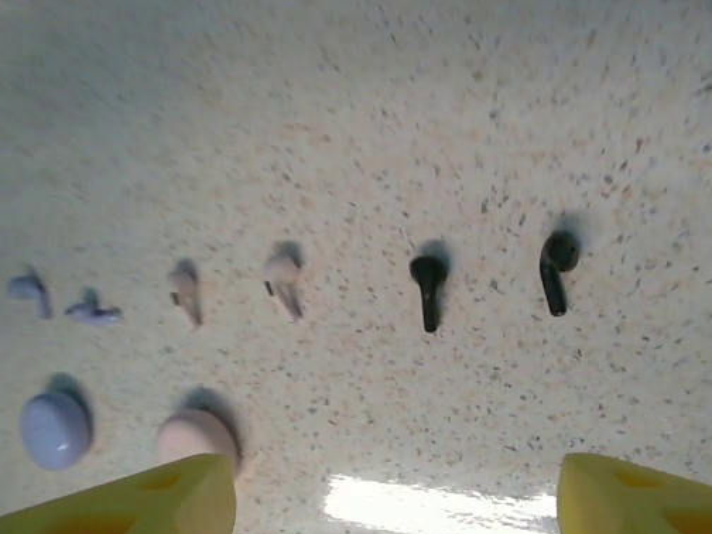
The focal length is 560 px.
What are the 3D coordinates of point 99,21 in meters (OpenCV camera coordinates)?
(-0.145, -0.139, 0.322)

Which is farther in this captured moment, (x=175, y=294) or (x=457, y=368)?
(x=175, y=294)

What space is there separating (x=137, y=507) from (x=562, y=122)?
0.191 m

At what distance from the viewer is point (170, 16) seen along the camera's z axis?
297 millimetres

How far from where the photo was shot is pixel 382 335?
0.249 metres

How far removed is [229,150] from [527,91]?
0.149 meters

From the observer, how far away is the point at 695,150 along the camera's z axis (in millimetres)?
185

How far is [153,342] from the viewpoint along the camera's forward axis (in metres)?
0.320

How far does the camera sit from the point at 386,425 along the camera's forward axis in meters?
0.251

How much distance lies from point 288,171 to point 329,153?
24 millimetres

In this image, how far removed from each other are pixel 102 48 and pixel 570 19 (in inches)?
10.08

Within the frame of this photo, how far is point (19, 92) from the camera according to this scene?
1.188 ft

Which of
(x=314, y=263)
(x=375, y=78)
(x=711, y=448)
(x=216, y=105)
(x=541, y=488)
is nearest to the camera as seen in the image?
(x=711, y=448)

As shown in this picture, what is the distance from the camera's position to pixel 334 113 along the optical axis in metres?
0.253

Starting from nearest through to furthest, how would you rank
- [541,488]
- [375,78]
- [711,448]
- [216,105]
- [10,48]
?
1. [711,448]
2. [541,488]
3. [375,78]
4. [216,105]
5. [10,48]

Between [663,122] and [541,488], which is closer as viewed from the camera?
[663,122]

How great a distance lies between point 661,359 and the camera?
0.638 feet

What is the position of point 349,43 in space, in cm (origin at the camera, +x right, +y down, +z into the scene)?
(-0.3, -9.9, 24.7)

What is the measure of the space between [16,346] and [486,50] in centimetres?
35.7

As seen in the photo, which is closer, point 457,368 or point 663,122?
point 663,122

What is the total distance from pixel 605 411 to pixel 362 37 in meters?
0.185

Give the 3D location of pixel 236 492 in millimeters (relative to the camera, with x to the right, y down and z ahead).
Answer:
(-64, 121, 298)

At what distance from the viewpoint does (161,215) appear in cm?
31.0
